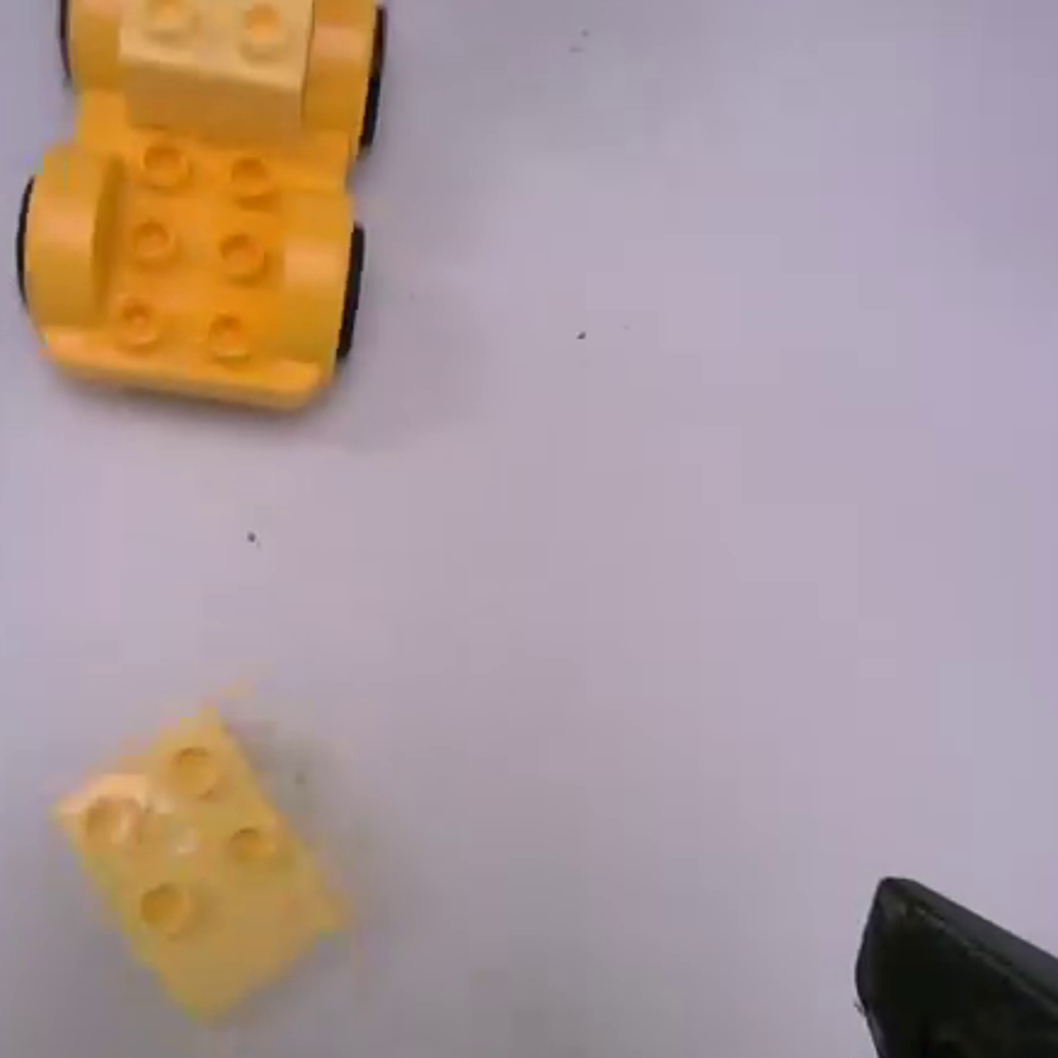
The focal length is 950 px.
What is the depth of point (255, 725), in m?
0.184
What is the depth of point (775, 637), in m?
0.204
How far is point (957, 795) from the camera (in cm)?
20.6
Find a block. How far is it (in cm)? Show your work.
Pixel: (216, 894)
Endpoints: (126, 760), (274, 979)
Apparent span = sqrt((274 - 126)^2 + (979 - 760)^2) = 264 px
Physical span ≈ 4.5 cm
Depth = focal length * physical span / apparent span = 950 * 4.5 / 264 = 16.2 cm
